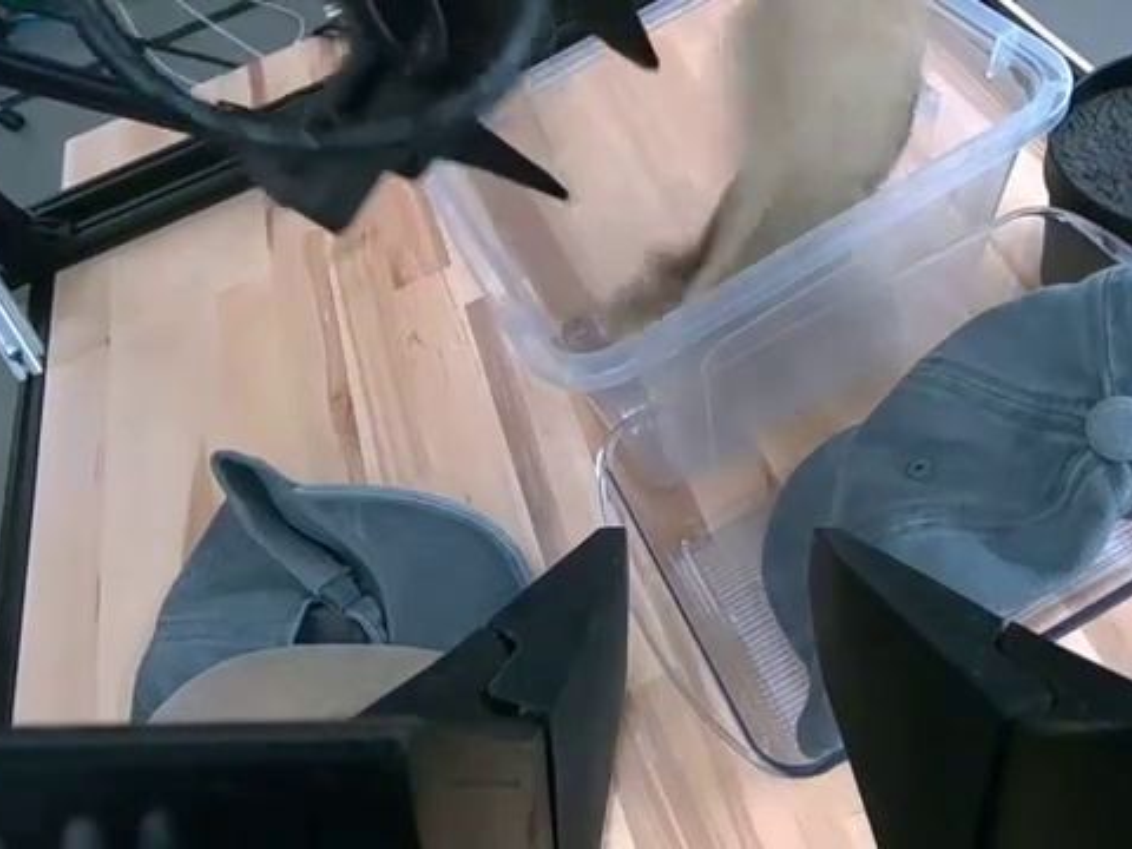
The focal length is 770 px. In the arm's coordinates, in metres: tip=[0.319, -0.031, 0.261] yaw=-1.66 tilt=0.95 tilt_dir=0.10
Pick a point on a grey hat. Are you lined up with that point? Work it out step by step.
Grey hat: at (1069, 446)
Spot straight below the gripper: (819, 760)
Offset right in the picture ~ 0.082 m
Offset up in the picture ~ 0.068 m
Picture right, in the arm's axes = (cos(yaw), sin(yaw)) = (cos(-1.66), sin(-1.66)) = (-0.089, -0.996)
Picture up, in the arm's axes = (-sin(yaw), cos(yaw)) = (0.996, -0.089)
Move = offset right * picture right + offset up * picture up = 0.082 * (-0.089, -0.996) + 0.068 * (0.996, -0.089) = (0.060, -0.088) m
Target = tip + move = (0.319, -0.031) + (0.060, -0.088) = (0.379, -0.119) m
Length of the move = sqrt(0.060**2 + (-0.088)**2) = 0.107 m
Lined up (within 0.02 m)? 0.107 >= 0.02, so no
